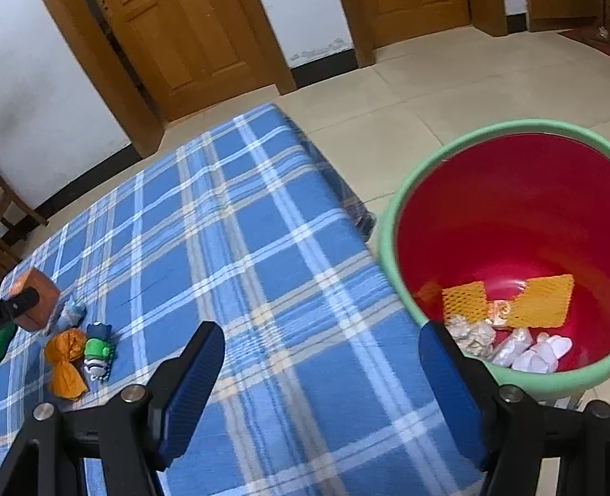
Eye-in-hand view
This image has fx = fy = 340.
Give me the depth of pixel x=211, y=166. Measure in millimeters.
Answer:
Looking through the camera, pixel x=211, y=166 is about 353 millimeters away.
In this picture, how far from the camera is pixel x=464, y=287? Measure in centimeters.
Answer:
The estimated depth of pixel x=464, y=287 from the camera is 40.4 centimeters.
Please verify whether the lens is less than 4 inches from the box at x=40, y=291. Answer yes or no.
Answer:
No
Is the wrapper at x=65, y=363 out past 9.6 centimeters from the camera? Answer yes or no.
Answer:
Yes
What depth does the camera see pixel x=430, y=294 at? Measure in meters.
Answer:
Pixel x=430, y=294 is at a depth of 0.390 meters.
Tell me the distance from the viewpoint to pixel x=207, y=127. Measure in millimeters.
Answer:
Looking through the camera, pixel x=207, y=127 is about 1748 millimeters away.
